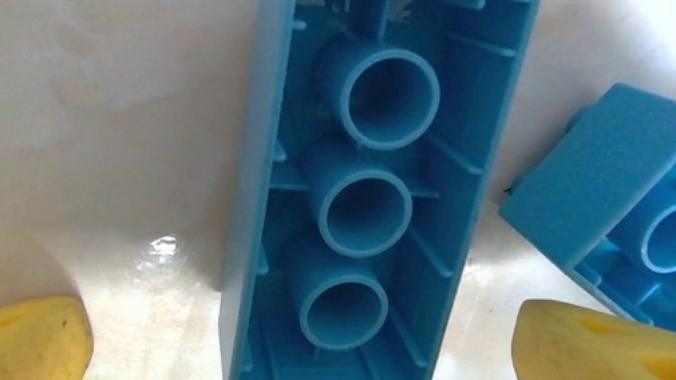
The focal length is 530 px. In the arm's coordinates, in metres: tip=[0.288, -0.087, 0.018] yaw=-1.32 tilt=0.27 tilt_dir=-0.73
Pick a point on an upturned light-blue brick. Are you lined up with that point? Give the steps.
Upturned light-blue brick: at (343, 261)
Where the gripper would land: (298, 322)
Error right in the picture: about 0.004 m
Error up in the picture: about 0.017 m
Picture right, in the arm's axes = (cos(yaw), sin(yaw)) = (cos(-1.32), sin(-1.32)) = (0.248, -0.969)
Picture up, in the arm's axes = (-sin(yaw), cos(yaw)) = (0.969, 0.248)
Move = error right * picture right + error up * picture up = 0.004 * (0.248, -0.969) + 0.017 * (0.969, 0.248) = (0.017, 0.000) m
Goal = tip + move = (0.288, -0.087) + (0.017, 0.000) = (0.305, -0.087) m
Length of the move = sqrt(0.017^2 + 0.000^2) = 0.017 m
Lined up (within 0.02 m)? 0.017 < 0.02, so yes
